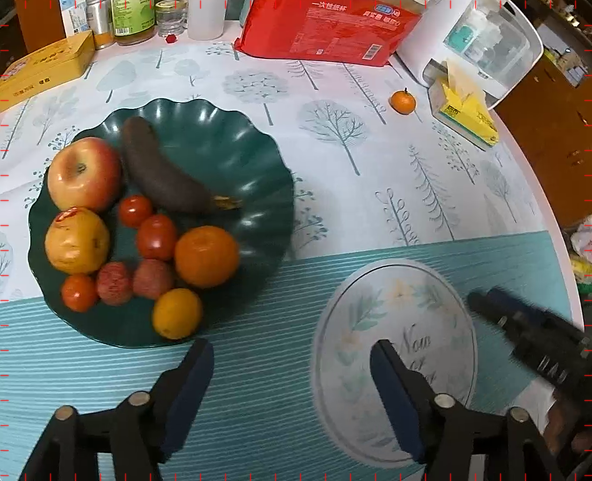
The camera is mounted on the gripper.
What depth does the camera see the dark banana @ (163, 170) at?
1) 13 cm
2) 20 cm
2
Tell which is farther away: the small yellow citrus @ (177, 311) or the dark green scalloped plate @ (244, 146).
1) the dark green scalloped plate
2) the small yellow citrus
1
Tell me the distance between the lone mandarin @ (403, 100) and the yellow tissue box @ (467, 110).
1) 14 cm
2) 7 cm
1
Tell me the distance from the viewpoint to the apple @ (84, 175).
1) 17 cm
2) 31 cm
1
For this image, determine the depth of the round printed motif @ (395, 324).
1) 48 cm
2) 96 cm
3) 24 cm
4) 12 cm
3
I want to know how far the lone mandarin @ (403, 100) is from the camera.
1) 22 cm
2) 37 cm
2
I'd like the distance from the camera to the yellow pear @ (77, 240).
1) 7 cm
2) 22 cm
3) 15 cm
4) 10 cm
3
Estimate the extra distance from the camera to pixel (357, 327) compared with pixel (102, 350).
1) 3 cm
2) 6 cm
2
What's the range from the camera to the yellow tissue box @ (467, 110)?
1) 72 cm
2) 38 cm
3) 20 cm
2
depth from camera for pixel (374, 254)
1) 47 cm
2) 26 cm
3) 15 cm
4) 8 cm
2
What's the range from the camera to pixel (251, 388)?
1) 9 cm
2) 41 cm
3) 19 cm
3
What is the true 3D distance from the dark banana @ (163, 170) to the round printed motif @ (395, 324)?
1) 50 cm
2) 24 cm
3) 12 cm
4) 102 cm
2
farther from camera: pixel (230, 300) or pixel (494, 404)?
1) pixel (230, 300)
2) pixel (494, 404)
2
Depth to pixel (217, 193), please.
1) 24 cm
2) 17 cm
1
